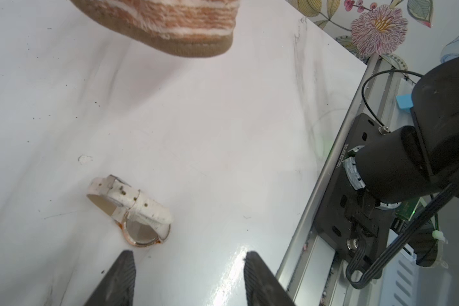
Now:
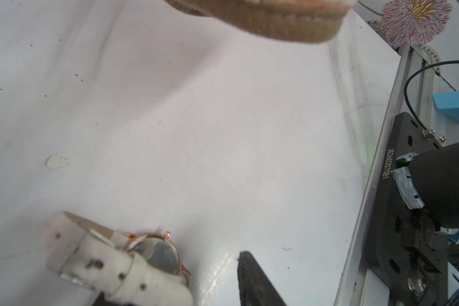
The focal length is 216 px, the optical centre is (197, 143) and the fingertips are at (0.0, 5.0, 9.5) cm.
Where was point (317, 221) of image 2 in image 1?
[274, 199]
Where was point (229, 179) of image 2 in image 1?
[203, 168]
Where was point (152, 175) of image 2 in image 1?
[147, 166]
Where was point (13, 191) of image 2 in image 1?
[59, 177]
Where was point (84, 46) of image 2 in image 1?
[100, 82]
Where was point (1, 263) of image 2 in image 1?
[55, 218]
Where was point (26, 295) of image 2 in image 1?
[70, 237]
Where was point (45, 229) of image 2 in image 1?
[79, 199]
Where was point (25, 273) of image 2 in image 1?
[69, 225]
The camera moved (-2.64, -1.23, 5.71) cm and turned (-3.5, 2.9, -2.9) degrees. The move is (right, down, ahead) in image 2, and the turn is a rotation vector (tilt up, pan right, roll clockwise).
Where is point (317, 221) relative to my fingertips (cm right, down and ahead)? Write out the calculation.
Match in image 1: (274, 199)
Lens distortion: small
With the camera's turn undone = (274, 199) rotated by (3.5, -2.9, 2.9) degrees = (258, 188)
Parallax in x = 258 − 317 = -59 px
Pixels from centre = 258 − 197 = 61 px
Depth = (focal length × move right − pixels from centre × move ahead) / parallax = (216 × (-2.64) − 61 × 5.71) / (-59) = (-570.24 − 348.31) / (-59) = -918.55 / (-59) = 15.6 cm
Right of the camera ≈ 8.7 cm
Down from the camera ≈ 5.3 cm
Offset = (right, down, depth) − fingertips = (8.7, 5.3, 15.6) − (0.0, 5.0, 9.5) = (8.7, 0.3, 6.1) cm
Between the fingers? no
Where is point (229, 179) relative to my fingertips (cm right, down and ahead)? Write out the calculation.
Match in image 1: (203, 168)
Lens distortion: small
With the camera's turn undone = (203, 168) rotated by (3.5, -2.9, 2.9) degrees = (191, 155)
Parallax in x = 191 − 229 = -38 px
Pixels from centre = 191 − 197 = -6 px
Depth = (focal length × move right − pixels from centre × move ahead) / parallax = (216 × (-2.64) − (-6) × 5.71) / (-38) = (-570.24 − (-34.26)) / (-38) = -535.98 / (-38) = 14.1 cm
Right of the camera ≈ 2.1 cm
Down from the camera ≈ 2.2 cm
Offset = (right, down, depth) − fingertips = (2.1, 2.2, 14.1) − (0.0, 5.0, 9.5) = (2.1, -2.8, 4.6) cm
Between the fingers? no
